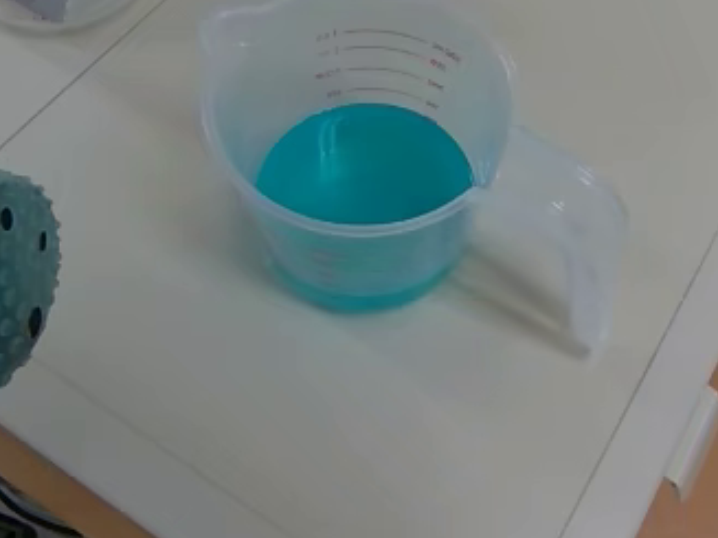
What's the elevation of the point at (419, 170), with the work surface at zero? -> 0.8 inches
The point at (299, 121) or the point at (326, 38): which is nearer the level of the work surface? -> The point at (299, 121)
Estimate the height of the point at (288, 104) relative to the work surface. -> 1.6 inches
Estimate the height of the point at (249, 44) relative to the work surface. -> 3.1 inches
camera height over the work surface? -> 11.7 inches
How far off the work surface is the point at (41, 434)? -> 0.0 inches
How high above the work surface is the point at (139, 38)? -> 0.0 inches
